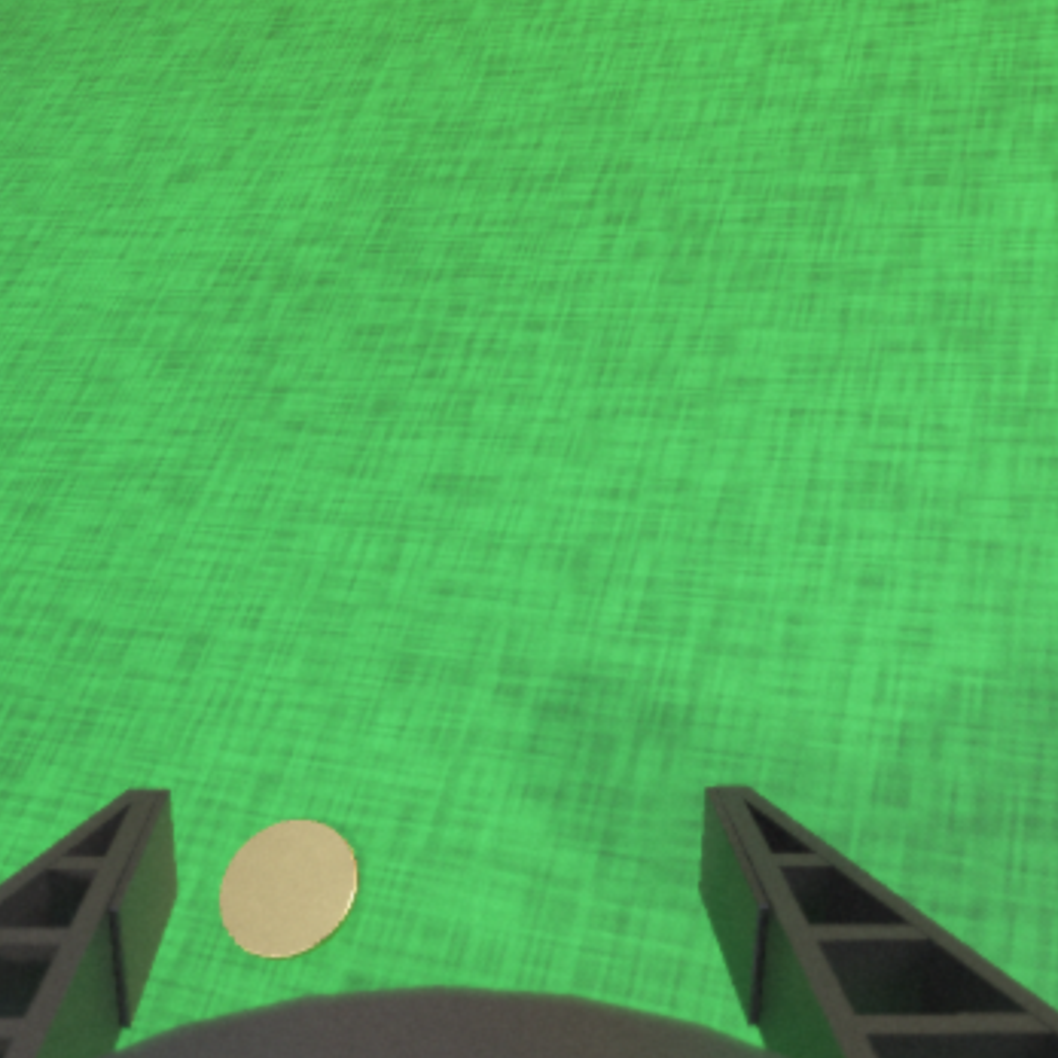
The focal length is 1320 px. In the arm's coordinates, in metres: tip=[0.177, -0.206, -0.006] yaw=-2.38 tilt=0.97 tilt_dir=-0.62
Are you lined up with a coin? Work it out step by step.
Coin: pixel (288, 888)
Going straight down, the gripper lands at: (530, 984)
Error right in the picture: about -0.042 m
Error up in the picture: about 0.021 m
Picture right, in the arm's axes = (cos(yaw), sin(yaw)) = (cos(-2.38), sin(-2.38)) = (-0.724, -0.690)
Picture up, in the arm's axes = (-sin(yaw), cos(yaw)) = (0.690, -0.724)
Move = error right * picture right + error up * picture up = -0.042 * (-0.724, -0.690) + 0.021 * (0.690, -0.724) = (0.045, 0.014) m
New position = tip + move = (0.177, -0.206) + (0.045, 0.014) = (0.222, -0.192) m
Length of the move = sqrt(0.045^2 + 0.014^2) = 0.047 m
Lined up (within 0.02 m)? 0.047 >= 0.02, so no
